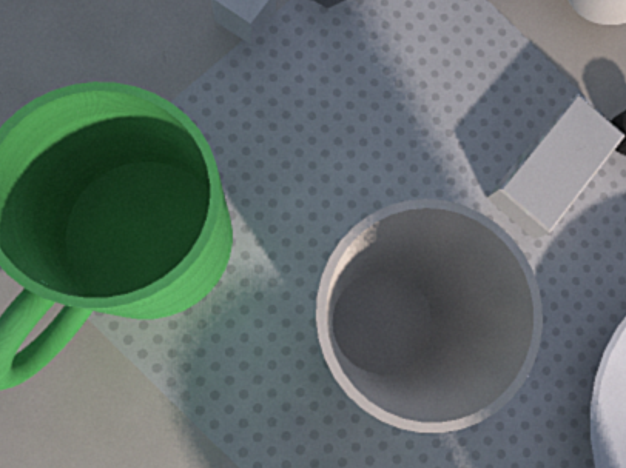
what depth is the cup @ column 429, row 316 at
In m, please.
~0.279 m
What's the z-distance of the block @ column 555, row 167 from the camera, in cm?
~28.0 cm
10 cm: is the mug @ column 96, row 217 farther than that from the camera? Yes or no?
yes
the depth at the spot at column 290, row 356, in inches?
~10.8 in
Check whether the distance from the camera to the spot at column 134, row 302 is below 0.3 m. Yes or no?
yes
